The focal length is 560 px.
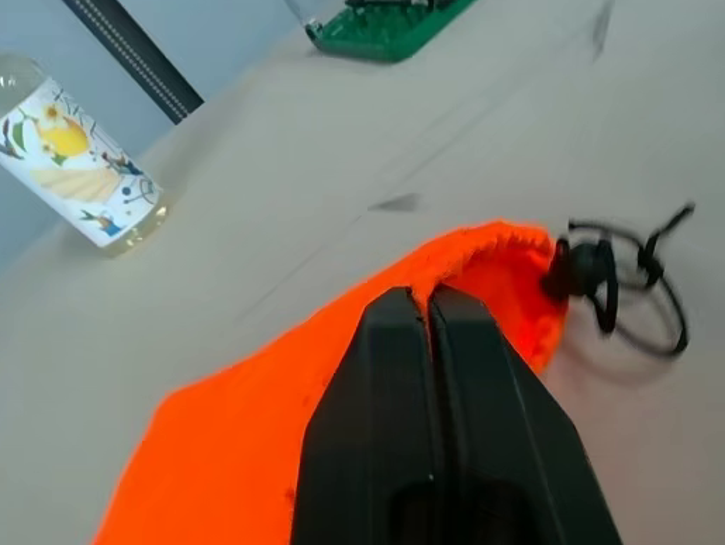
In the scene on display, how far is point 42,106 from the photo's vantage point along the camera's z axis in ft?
1.167

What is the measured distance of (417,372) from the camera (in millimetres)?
68

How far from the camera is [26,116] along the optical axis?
35.1 centimetres

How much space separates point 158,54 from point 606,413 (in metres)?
0.707

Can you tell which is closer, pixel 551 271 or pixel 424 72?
pixel 551 271

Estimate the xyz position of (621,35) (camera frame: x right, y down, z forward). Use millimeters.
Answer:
(123, -113, 258)

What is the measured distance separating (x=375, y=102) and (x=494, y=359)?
31.5 centimetres

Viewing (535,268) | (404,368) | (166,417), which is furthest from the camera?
(166,417)

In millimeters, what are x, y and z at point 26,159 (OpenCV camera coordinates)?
(-220, -74, 360)

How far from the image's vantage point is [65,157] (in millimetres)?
367

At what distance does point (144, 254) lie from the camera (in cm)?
40.0

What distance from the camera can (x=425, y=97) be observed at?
0.324 meters

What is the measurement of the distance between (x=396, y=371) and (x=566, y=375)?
0.361 ft

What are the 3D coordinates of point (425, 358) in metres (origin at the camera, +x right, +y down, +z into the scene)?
(0.008, 0.011, 0.071)

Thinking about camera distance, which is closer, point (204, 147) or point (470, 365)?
point (470, 365)

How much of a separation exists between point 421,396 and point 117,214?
38.3 cm

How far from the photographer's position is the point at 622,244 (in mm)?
178

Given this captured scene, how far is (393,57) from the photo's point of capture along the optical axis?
0.383 metres

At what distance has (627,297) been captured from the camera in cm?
16.6

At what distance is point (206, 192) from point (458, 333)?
36.9cm

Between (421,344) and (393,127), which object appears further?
(393,127)

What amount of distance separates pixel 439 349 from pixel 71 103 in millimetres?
386

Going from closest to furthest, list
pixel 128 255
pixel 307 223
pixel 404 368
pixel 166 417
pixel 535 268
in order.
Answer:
pixel 404 368 → pixel 535 268 → pixel 166 417 → pixel 307 223 → pixel 128 255
